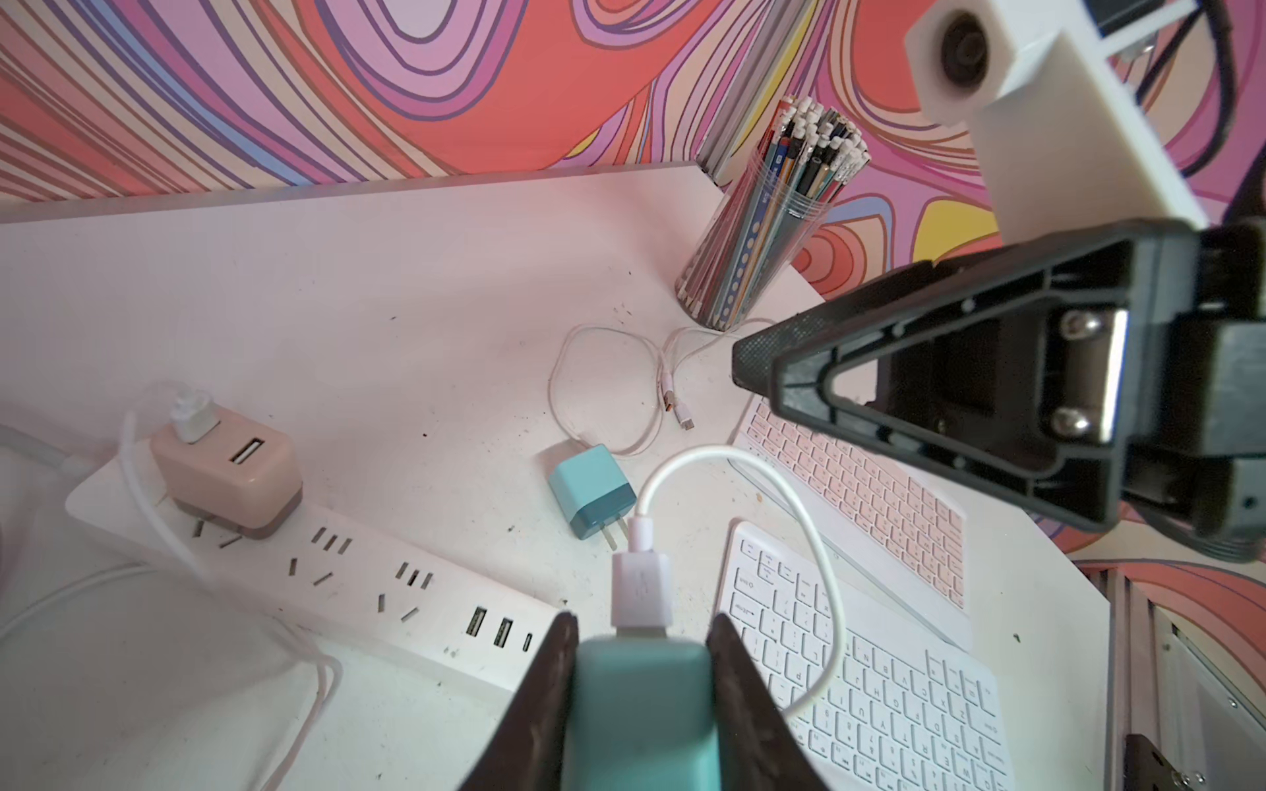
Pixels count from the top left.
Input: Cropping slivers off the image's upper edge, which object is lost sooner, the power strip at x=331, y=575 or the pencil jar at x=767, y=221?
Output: the pencil jar
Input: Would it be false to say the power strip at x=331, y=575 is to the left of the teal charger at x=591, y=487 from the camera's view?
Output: no
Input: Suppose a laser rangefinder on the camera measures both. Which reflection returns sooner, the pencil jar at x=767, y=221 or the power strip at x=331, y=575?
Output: the power strip
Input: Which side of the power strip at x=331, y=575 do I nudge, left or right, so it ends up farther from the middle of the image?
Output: right
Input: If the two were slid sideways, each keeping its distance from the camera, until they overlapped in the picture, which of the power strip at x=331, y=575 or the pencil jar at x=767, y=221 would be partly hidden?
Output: the pencil jar
